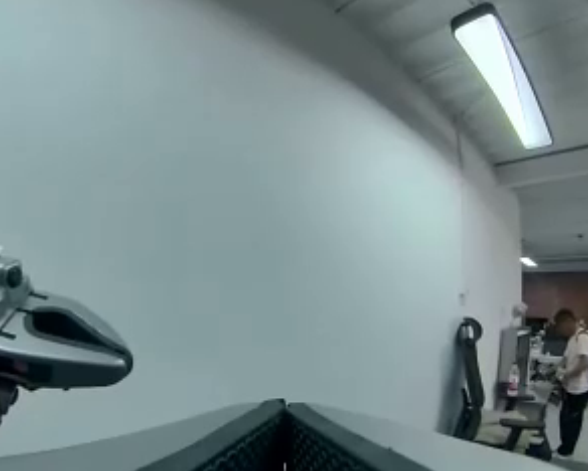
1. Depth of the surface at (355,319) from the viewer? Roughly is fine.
about 117 centimetres
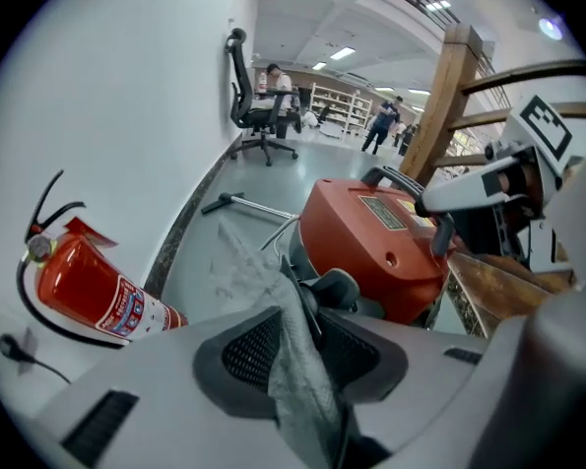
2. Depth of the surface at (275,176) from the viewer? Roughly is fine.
about 116 centimetres
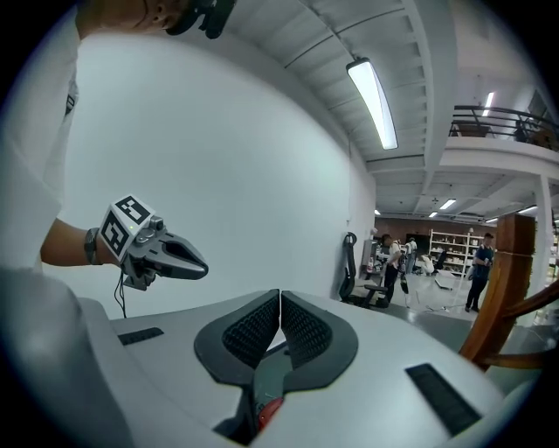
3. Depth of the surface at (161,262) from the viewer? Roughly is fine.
about 16 centimetres
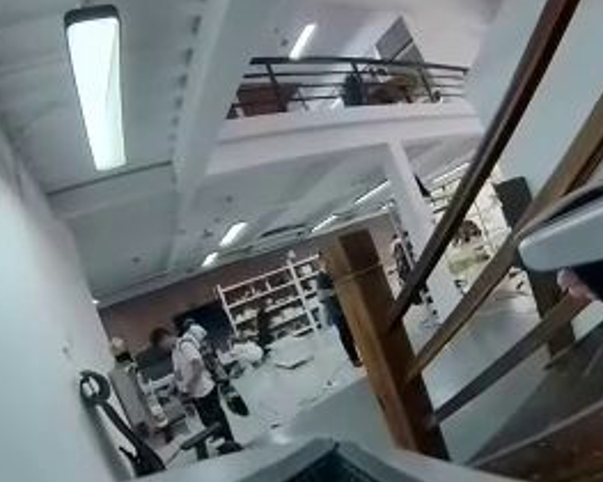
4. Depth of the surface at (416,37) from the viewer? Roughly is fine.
about 535 centimetres
